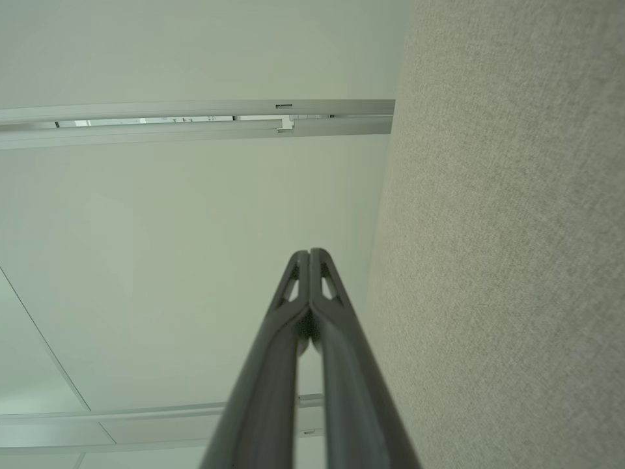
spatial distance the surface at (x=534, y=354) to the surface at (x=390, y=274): 21.5 cm
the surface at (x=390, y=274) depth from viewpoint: 37.8 cm
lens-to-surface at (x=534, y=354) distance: 16.4 cm
